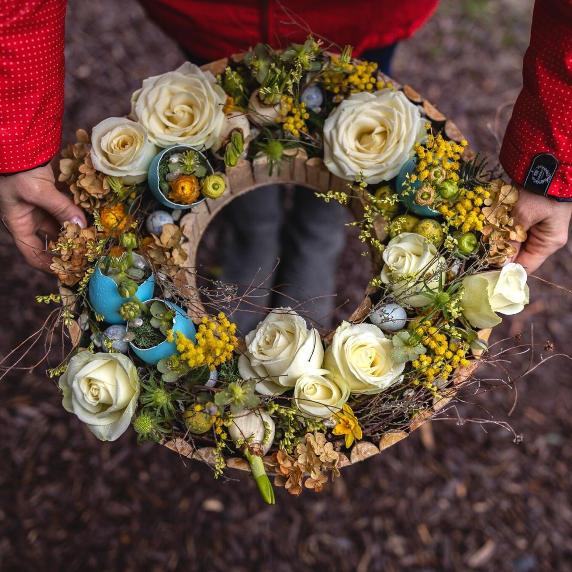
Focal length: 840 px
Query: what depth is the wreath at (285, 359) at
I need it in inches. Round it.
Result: 23 in
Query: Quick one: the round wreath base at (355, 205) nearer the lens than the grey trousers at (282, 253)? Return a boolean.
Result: true
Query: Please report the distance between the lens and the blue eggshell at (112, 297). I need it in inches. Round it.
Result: 24 in
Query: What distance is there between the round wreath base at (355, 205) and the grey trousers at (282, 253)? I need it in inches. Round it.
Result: 14 in
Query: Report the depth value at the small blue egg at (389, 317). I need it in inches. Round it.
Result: 24 in
